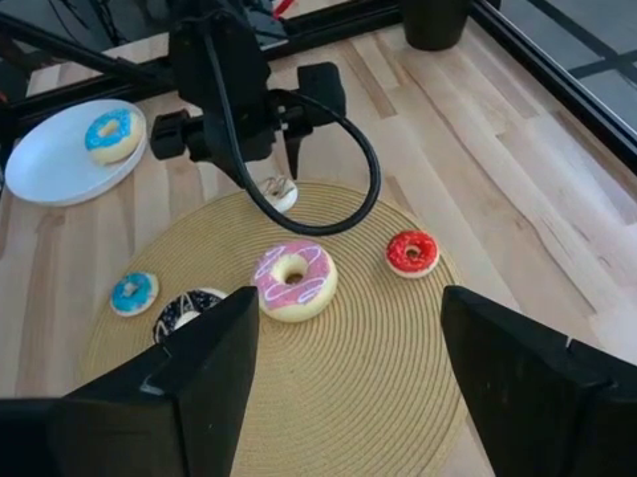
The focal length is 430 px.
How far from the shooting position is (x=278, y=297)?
389mm

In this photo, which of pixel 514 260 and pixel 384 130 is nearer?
pixel 514 260

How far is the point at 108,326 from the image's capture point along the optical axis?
0.43 meters

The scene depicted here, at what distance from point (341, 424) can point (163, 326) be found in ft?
0.58

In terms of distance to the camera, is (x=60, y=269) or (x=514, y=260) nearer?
(x=514, y=260)

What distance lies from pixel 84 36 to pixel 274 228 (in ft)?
5.42

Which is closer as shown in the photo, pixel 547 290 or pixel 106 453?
pixel 106 453

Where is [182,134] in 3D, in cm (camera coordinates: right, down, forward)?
(-12.4, -9.5, 39.5)

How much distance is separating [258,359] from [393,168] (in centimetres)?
25.9

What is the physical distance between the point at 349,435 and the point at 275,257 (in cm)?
16.9

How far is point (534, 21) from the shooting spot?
2.06 m

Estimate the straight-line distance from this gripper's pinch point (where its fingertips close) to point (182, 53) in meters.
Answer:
0.23

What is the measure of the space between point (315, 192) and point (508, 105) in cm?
26.6

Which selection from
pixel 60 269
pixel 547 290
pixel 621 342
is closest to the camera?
pixel 621 342

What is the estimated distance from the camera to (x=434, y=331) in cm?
37.6

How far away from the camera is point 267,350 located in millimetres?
391

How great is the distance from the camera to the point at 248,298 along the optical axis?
0.320ft

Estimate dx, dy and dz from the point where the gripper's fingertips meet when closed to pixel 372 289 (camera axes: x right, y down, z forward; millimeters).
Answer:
(40, 30, 301)

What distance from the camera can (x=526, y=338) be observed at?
7.8 centimetres

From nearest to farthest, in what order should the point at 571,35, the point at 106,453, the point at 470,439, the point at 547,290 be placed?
the point at 106,453
the point at 470,439
the point at 547,290
the point at 571,35

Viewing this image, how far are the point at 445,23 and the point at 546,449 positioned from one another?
0.62 meters

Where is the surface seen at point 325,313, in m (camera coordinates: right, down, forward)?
(0.007, 0.070, 0.403)

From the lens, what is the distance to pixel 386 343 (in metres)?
0.38

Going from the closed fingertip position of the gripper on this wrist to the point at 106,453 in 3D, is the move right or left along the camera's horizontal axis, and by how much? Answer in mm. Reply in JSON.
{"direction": "left", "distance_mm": 31}

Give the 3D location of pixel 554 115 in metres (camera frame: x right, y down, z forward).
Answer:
(0.278, -0.145, 0.507)

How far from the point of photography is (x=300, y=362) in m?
0.38

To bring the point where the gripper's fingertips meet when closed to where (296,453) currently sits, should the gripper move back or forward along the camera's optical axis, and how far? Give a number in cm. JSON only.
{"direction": "forward", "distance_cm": 22.9}
